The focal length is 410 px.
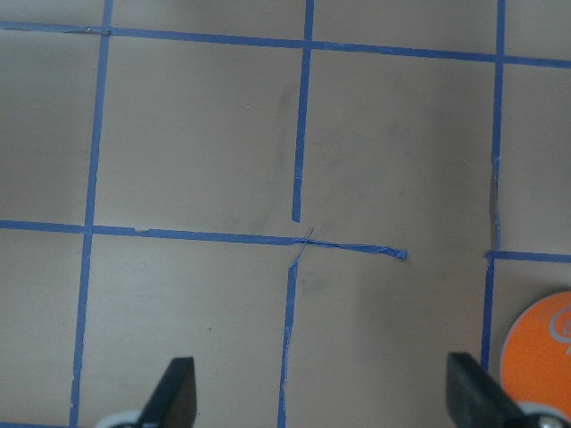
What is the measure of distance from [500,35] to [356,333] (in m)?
0.404

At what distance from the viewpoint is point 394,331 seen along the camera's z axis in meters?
0.498

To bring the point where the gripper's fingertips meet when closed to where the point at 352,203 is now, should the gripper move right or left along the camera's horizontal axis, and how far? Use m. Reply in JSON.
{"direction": "right", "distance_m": 0.067}

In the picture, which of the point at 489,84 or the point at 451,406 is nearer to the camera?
the point at 451,406

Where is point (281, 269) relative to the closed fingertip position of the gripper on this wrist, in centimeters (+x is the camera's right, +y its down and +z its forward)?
(-1.8, 0.7, 33.5)

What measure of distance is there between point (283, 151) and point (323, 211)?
8.7 centimetres

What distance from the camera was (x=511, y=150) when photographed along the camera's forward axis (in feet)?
1.653

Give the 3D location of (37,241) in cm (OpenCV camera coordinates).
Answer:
(-29.5, 3.0, 48.8)

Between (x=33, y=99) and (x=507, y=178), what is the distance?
1.895ft

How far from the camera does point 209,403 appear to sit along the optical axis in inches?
19.32

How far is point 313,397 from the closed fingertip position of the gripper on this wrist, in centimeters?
37.0

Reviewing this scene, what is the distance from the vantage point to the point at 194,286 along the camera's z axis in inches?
19.39

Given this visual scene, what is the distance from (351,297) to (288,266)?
3.34 inches

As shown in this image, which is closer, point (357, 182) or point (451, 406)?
point (451, 406)

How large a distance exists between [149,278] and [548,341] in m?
0.469

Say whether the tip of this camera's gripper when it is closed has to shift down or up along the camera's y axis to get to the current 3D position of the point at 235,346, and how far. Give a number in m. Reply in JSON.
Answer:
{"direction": "down", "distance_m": 0.098}

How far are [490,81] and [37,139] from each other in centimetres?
55.0

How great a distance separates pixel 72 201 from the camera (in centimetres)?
49.0

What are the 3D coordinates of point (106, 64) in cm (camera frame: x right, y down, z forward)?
(-21.5, -18.1, 49.4)

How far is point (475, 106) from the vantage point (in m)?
0.504

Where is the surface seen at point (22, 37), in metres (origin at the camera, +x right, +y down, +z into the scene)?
(-0.316, -0.213, 0.492)

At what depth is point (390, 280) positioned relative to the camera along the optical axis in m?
0.498

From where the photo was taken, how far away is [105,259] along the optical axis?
490 millimetres

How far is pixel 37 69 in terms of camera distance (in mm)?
492
